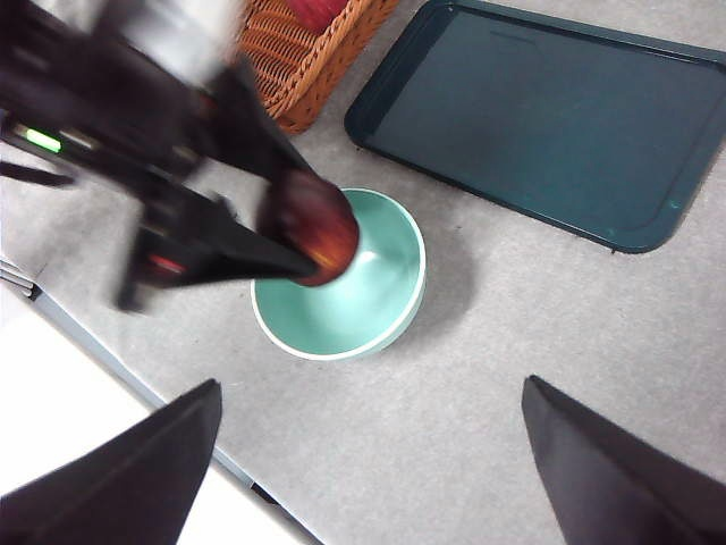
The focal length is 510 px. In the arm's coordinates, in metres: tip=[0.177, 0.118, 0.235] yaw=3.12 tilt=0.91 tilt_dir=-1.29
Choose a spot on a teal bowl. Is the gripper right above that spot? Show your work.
Teal bowl: at (352, 317)
Where the gripper would land: (497, 481)
Error right in the image ≈ -0.088 m
Error up in the image ≈ 0.107 m
Image right, in the arm's axes = (cos(yaw), sin(yaw)) = (cos(3.12), sin(3.12)) = (-1.000, 0.022)
Image up, in the arm's axes = (-sin(yaw), cos(yaw)) = (-0.022, -1.000)
Move = error right · image right + error up · image up = -0.088 · (-1.000, 0.022) + 0.107 · (-0.022, -1.000) = (0.086, -0.109) m
Target = tip + move = (0.177, 0.118) + (0.086, -0.109) = (0.263, 0.009) m
Length of the move = √(0.086² + (-0.109)²) = 0.139 m
Lined up (within 0.02 m)? 0.139 ≥ 0.02, so no
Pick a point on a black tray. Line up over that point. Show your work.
Black tray: at (585, 127)
Where the gripper would land: (497, 481)
Error right in the image ≈ 0.088 m
Error up in the image ≈ 0.232 m
Image right, in the arm's axes = (cos(yaw), sin(yaw)) = (cos(3.12), sin(3.12)) = (-1.000, 0.022)
Image up, in the arm's axes = (-sin(yaw), cos(yaw)) = (-0.022, -1.000)
Move = error right · image right + error up · image up = 0.088 · (-1.000, 0.022) + 0.232 · (-0.022, -1.000) = (-0.093, -0.230) m
Target = tip + move = (0.177, 0.118) + (-0.093, -0.230) = (0.084, -0.112) m
Length of the move = √((-0.093)² + (-0.230)²) = 0.248 m
Lined up before the move (within 0.02 m)? 0.248 ≥ 0.02, so no
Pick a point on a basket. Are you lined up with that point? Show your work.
Basket: at (306, 85)
Where the gripper would land: (497, 481)
Error right in the image ≈ -0.107 m
Error up in the image ≈ 0.281 m
Image right, in the arm's axes = (cos(yaw), sin(yaw)) = (cos(3.12), sin(3.12)) = (-1.000, 0.022)
Image up, in the arm's axes = (-sin(yaw), cos(yaw)) = (-0.022, -1.000)
Move = error right · image right + error up · image up = -0.107 · (-1.000, 0.022) + 0.281 · (-0.022, -1.000) = (0.101, -0.283) m
Target = tip + move = (0.177, 0.118) + (0.101, -0.283) = (0.278, -0.165) m
Length of the move = √(0.101² + (-0.283)²) = 0.300 m
Lined up (within 0.02 m)? 0.300 ≥ 0.02, so no
